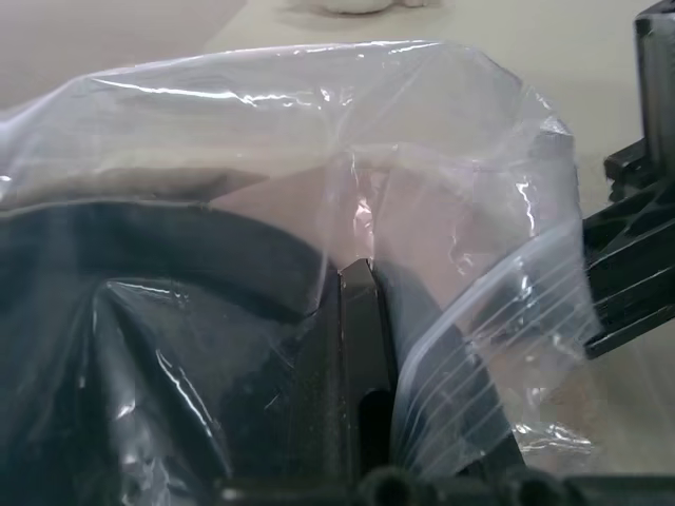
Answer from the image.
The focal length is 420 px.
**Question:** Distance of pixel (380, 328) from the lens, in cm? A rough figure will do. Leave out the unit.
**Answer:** 7

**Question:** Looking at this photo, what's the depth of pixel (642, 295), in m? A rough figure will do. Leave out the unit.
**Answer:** 0.10

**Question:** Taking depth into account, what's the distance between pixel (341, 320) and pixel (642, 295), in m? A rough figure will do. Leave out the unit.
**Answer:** 0.08

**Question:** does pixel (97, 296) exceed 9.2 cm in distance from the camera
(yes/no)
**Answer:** Yes.

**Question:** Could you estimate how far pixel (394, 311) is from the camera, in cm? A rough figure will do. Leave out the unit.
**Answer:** 7

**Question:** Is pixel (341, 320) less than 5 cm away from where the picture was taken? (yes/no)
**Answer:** No.

